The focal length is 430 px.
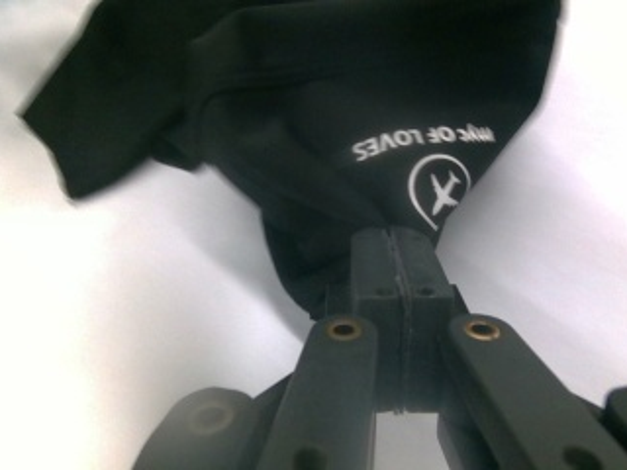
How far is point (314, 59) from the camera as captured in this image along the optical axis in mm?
131

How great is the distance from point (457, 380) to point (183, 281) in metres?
0.12

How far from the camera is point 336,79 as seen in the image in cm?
13.2

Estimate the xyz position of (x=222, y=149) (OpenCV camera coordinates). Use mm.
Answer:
(-27, -26, 133)

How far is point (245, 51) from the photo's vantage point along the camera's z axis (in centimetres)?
13.2

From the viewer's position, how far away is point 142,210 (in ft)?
0.61

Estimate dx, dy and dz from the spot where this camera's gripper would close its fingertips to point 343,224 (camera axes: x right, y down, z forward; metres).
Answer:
(-0.009, -0.009, 0.007)

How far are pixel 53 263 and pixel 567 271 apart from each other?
19.6cm

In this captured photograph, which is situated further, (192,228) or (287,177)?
(192,228)

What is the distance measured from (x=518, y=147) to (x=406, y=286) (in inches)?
5.43

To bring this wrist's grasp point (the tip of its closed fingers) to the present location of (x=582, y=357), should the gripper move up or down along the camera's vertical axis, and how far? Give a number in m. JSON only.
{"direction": "down", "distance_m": 0.033}

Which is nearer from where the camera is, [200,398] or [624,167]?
[200,398]

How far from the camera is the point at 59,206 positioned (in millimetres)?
191

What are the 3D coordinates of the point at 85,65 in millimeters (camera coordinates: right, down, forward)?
(-105, -79, 206)

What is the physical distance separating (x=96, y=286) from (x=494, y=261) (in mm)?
150

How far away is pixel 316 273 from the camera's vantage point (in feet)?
0.41

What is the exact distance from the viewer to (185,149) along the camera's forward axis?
19.5cm

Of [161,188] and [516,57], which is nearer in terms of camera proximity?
[516,57]

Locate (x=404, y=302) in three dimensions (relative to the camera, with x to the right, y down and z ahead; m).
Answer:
(0.017, 0.012, 0.076)

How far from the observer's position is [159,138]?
7.78 inches

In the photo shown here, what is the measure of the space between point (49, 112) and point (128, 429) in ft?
0.51

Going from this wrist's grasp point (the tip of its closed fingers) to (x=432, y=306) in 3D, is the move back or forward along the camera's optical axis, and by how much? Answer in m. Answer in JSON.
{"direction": "back", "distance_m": 0.036}

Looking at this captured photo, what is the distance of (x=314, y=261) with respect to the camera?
0.12 m

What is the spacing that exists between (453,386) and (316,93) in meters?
0.10

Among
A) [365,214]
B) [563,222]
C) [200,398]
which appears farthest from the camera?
[563,222]

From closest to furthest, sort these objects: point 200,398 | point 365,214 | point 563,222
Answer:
point 200,398 → point 365,214 → point 563,222

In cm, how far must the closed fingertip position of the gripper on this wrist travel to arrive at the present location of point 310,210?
2.6
